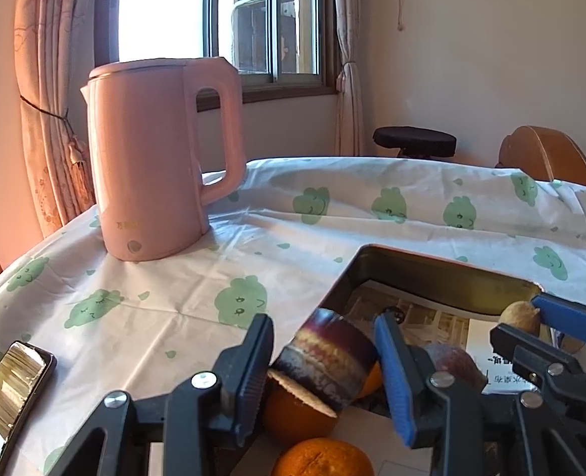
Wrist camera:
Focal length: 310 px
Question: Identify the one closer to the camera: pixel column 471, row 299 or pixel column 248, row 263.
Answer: pixel column 471, row 299

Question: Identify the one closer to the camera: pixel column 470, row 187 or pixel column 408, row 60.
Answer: pixel column 470, row 187

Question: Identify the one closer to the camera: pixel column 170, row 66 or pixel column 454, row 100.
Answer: pixel column 170, row 66

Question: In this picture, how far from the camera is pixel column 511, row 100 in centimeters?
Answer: 171.8

